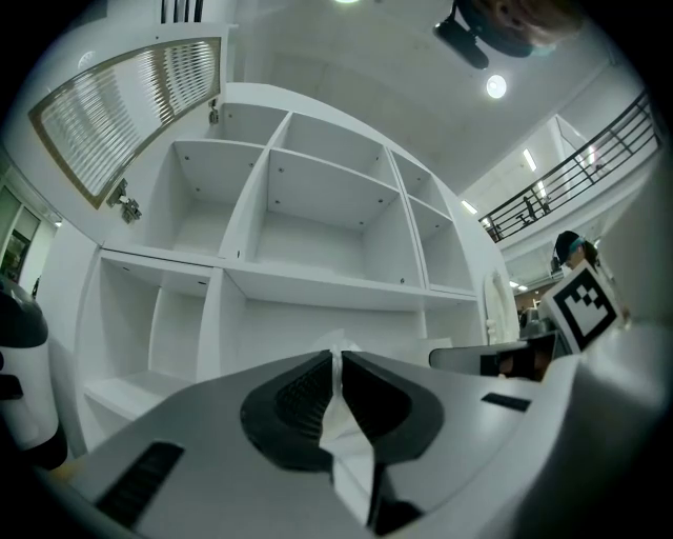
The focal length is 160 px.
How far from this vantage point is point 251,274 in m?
0.229

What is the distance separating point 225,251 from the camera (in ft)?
0.711

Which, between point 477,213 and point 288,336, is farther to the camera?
point 477,213

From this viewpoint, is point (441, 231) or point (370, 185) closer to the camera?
point (370, 185)

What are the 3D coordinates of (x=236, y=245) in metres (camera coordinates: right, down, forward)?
(-0.177, -0.044, 0.255)

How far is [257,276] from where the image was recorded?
0.236m

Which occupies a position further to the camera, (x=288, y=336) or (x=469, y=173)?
(x=469, y=173)

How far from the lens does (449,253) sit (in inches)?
21.61

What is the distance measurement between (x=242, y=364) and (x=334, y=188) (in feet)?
1.842

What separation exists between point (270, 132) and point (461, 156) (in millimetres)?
4765

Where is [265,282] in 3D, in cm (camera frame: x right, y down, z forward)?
(-12.3, 2.1, 26.6)

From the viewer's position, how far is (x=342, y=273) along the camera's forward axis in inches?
22.00

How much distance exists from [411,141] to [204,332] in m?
4.638

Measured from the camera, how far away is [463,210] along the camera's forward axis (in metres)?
1.406

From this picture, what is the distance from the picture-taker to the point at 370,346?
508mm

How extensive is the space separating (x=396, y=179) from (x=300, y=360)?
0.577 metres

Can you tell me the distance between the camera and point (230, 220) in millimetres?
233

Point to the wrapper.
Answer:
[339,343]
